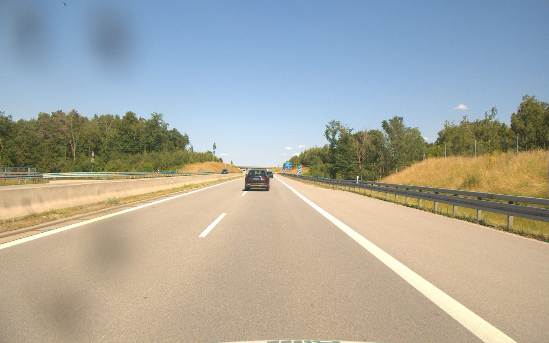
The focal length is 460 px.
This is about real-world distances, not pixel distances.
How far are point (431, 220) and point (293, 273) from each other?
30.3 feet

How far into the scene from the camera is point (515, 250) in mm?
9250

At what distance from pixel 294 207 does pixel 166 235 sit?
9.48 metres

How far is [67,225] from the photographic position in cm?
1284

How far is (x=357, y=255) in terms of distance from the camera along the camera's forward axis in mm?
8686

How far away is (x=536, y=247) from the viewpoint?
9632 mm

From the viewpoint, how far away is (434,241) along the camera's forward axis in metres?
10.4

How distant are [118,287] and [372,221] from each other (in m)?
9.94

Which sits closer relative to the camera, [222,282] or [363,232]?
[222,282]

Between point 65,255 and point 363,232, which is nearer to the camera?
point 65,255

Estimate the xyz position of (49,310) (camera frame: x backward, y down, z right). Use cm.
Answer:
(-499, 146, -248)

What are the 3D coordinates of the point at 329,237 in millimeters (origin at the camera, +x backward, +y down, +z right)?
(-10899, 1548, 1199)

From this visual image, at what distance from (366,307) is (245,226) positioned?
24.9ft

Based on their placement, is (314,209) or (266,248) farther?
(314,209)

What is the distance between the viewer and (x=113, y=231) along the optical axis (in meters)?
11.2

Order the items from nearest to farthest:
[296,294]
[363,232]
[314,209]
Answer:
[296,294], [363,232], [314,209]

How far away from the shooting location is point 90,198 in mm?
18065

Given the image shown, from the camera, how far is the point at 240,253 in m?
8.58

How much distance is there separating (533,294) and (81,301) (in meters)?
5.60

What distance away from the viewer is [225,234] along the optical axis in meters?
11.2

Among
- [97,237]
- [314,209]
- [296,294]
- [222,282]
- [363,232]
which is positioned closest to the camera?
[296,294]

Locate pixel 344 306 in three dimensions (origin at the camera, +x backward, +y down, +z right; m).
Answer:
(-5.32, 1.52, 0.76)

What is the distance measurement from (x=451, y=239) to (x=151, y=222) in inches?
321
